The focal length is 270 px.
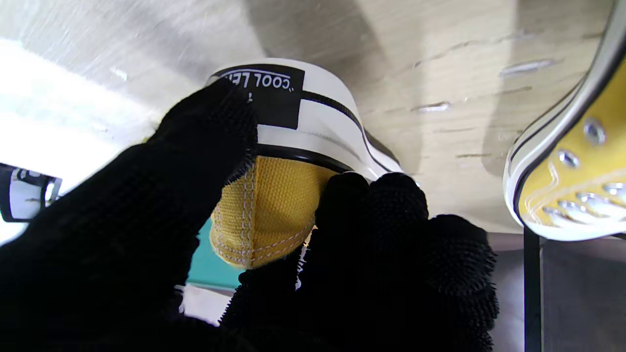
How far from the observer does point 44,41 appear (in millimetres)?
155

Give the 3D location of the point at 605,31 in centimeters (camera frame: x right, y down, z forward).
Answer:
(10.2, -5.3, 8.8)

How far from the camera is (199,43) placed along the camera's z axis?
0.443 feet

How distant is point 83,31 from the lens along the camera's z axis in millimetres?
142

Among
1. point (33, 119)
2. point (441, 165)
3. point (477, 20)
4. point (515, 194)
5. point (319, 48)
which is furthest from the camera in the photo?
point (33, 119)

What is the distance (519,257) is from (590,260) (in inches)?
3.09

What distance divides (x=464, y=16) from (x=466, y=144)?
0.11 m

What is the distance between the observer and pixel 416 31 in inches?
4.13

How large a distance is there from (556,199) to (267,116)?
0.15 m

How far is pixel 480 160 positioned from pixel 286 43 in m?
0.17

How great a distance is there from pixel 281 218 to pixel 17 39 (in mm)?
201

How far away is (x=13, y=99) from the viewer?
25.8 cm

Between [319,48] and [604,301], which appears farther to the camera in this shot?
[604,301]

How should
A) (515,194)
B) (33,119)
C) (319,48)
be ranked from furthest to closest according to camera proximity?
(33,119) > (515,194) > (319,48)

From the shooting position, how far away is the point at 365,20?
0.10m

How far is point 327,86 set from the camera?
0.370ft

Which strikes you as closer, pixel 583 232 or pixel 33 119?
pixel 583 232

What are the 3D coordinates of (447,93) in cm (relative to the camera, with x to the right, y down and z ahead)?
(7.3, -4.8, 13.7)

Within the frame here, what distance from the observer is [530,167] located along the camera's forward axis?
5.30 inches

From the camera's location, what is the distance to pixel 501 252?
43.1 centimetres

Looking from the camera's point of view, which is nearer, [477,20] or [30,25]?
[477,20]

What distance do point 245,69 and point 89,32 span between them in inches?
4.12

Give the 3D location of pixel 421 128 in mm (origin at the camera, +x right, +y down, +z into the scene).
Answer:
(76, -38, 175)
